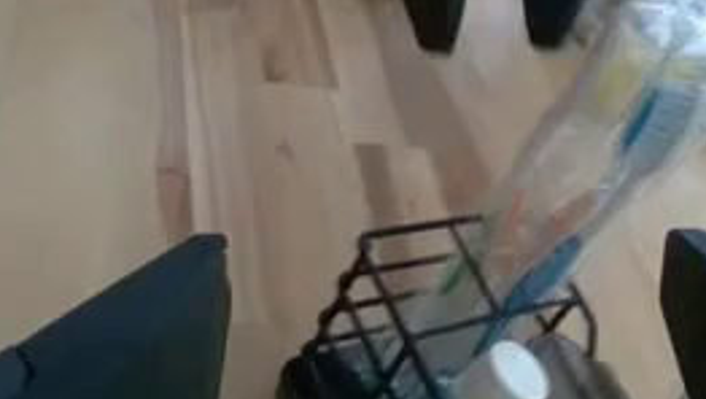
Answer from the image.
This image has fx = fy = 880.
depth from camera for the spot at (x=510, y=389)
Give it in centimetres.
26.7
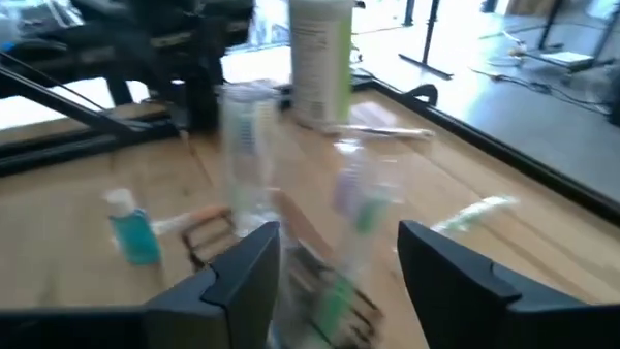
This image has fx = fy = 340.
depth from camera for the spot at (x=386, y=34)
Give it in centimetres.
400.0
